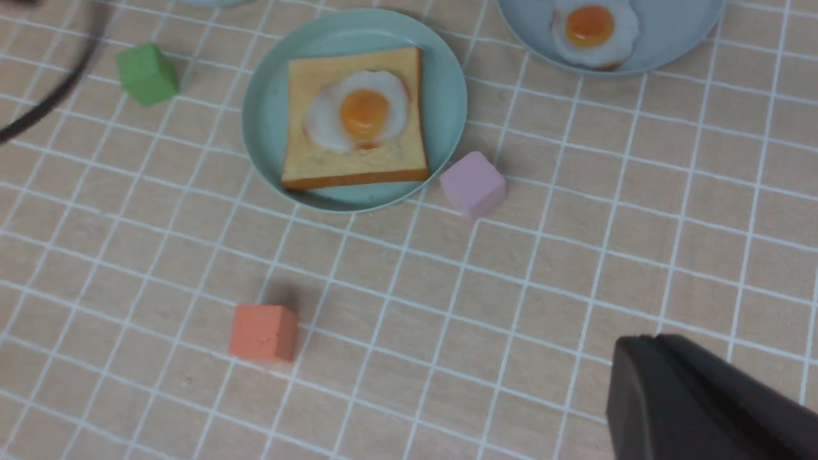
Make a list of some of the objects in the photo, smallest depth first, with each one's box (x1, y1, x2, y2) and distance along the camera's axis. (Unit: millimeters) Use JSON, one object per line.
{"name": "orange cube", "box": [229, 305, 298, 362], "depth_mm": 405}
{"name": "purple cube", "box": [440, 151, 505, 221], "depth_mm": 420}
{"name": "bread slice", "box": [282, 47, 429, 190], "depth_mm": 456}
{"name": "fried egg", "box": [303, 71, 409, 153], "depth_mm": 458}
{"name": "fried egg", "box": [550, 0, 640, 70], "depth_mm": 471}
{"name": "green cube", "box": [116, 42, 179, 107], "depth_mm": 485}
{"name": "light green plate", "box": [242, 9, 467, 213], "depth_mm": 491}

